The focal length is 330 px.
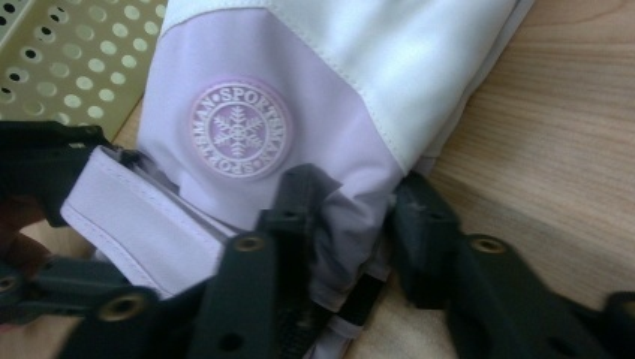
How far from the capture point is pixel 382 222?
9.1 cm

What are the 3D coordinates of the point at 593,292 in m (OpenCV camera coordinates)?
(0.073, 0.030, 0.085)

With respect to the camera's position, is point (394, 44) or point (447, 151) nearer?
point (394, 44)

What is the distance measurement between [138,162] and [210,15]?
58mm

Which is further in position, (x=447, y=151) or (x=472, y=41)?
(x=447, y=151)

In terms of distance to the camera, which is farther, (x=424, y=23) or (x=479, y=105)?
(x=479, y=105)

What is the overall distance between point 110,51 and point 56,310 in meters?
0.196

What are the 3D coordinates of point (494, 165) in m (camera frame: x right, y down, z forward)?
(0.059, -0.005, 0.108)

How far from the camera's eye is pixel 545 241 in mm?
94

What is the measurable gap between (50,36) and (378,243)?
238 mm

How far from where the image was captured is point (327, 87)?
9.5 centimetres

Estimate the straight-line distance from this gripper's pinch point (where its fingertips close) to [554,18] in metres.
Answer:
0.099

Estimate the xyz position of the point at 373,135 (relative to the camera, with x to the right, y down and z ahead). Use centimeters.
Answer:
(1.6, -1.2, 9.1)

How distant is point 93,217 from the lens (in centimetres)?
10.1

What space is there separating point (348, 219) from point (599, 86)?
8.9 centimetres

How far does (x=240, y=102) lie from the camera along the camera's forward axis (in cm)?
9.5

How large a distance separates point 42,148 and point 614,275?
208mm

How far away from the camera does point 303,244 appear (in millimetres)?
74

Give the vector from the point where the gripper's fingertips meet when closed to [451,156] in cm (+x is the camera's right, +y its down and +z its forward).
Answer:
(3.9, -1.5, 0.4)

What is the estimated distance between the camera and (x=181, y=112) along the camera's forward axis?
0.098m

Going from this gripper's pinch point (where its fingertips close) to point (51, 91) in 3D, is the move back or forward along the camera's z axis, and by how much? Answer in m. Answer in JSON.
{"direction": "forward", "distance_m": 0.101}

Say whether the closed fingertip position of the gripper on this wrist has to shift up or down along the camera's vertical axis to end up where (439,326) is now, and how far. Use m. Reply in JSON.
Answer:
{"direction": "down", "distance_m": 0.039}

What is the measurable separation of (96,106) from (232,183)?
0.648ft

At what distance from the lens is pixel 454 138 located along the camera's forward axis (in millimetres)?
118

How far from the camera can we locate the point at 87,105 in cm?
23.1
